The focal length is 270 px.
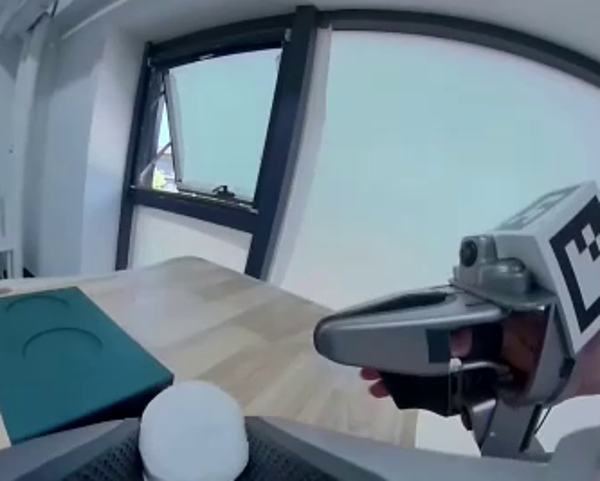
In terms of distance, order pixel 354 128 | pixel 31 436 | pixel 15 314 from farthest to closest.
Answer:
pixel 354 128, pixel 15 314, pixel 31 436

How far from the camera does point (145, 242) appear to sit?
1.44m

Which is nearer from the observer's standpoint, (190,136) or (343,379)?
(343,379)

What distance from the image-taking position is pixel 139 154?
139.6 cm

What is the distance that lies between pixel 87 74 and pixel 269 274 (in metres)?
1.48

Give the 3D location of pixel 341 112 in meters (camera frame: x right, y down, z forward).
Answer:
(0.181, -0.501, 1.109)

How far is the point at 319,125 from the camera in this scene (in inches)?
44.61

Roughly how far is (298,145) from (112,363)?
106.9 centimetres

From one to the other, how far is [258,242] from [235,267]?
221 millimetres

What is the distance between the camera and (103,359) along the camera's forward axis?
19.3 cm

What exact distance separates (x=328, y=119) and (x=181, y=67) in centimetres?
95.6

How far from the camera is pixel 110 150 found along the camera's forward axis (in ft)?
4.10

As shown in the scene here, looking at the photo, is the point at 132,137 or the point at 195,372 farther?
the point at 132,137

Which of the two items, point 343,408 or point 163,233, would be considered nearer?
point 343,408

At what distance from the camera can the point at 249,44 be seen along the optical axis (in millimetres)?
1149

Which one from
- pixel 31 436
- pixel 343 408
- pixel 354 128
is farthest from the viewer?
pixel 354 128

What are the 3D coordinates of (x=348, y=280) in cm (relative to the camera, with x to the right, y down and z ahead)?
(19.8, 15.5, 113.5)

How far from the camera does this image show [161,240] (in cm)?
139.2

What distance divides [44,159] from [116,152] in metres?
0.74

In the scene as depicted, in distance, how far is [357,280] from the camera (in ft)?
3.69

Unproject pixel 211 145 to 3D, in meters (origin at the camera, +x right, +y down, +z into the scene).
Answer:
(-0.476, -0.567, 1.514)

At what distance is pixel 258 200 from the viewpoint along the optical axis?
1131 mm

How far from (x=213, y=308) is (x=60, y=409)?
42.8 cm
